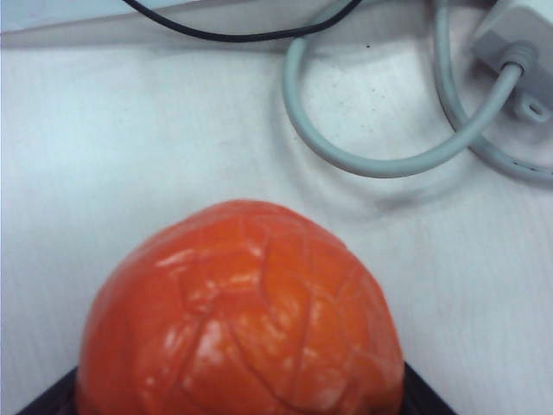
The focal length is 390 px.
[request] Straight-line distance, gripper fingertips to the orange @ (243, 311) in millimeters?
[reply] 28 millimeters away.
